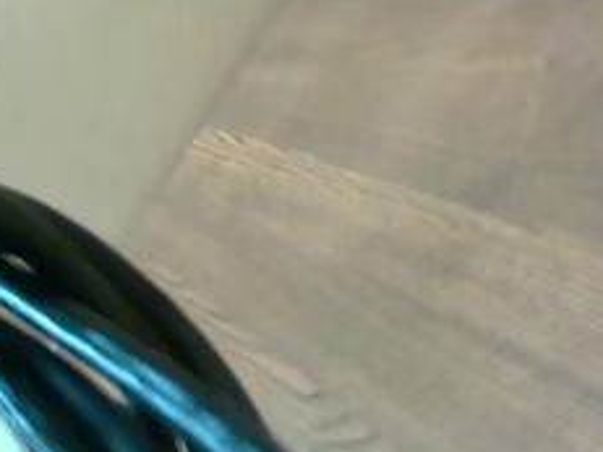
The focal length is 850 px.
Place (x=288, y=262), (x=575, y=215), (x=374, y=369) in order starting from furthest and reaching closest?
(x=288, y=262), (x=374, y=369), (x=575, y=215)

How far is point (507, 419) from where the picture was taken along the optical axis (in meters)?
0.494

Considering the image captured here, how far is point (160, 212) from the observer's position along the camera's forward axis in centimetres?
97.4

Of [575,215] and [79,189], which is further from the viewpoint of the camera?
[79,189]

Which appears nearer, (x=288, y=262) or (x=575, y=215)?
(x=575, y=215)

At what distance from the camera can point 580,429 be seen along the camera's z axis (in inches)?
18.16

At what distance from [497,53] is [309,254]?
0.694 ft

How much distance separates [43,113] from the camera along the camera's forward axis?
3.112 feet

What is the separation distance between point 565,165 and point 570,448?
189mm

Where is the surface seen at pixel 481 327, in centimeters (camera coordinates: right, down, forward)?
(10.6, 6.2, 54.3)

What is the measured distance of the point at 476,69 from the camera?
0.692 m

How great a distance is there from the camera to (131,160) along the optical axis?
1.011m

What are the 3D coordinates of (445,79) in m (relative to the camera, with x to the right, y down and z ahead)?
(0.111, -0.117, 0.712)

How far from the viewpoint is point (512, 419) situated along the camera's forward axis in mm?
491

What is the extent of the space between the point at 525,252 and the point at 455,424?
11.5cm

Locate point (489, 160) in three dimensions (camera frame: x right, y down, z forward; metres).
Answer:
(0.126, -0.045, 0.622)

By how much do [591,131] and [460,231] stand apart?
10.1 cm

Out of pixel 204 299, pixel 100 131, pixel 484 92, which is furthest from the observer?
pixel 100 131

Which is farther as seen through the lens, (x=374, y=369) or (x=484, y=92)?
(x=484, y=92)

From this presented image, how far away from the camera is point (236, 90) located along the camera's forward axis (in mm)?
1005

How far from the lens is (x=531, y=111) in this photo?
0.619 meters

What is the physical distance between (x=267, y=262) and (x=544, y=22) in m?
0.289

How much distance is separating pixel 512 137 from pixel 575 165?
0.211 feet
